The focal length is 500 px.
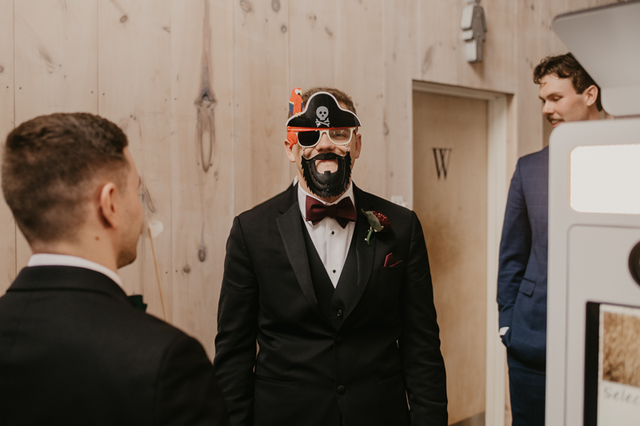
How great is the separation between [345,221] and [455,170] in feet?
5.55

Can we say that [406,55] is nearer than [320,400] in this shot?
No

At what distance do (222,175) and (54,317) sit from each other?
1.30 meters

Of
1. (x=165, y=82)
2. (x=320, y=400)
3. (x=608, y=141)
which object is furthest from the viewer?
(x=165, y=82)

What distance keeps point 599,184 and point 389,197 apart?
1810mm

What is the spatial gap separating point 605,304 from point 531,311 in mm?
1333

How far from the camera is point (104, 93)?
171 centimetres

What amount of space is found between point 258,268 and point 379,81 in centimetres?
135

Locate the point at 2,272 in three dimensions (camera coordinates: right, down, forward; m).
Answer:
(-0.99, 0.19, 1.56)

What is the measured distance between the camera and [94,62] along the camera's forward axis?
1696mm

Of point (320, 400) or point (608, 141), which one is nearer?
point (608, 141)

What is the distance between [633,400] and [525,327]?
1333mm

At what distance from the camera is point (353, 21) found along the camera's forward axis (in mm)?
2344

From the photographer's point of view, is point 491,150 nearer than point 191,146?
No

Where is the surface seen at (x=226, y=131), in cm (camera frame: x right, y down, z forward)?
(-37, -32, 198)

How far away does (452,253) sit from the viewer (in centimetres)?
299

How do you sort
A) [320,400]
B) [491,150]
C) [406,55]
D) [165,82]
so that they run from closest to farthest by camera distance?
[320,400], [165,82], [406,55], [491,150]

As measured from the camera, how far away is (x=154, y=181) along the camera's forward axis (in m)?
1.82

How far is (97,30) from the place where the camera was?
5.58ft

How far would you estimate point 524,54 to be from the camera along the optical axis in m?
3.14

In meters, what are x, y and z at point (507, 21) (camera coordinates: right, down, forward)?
(1.15, -1.17, 3.04)

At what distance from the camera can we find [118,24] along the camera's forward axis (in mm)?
1739

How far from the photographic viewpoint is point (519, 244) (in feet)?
6.66
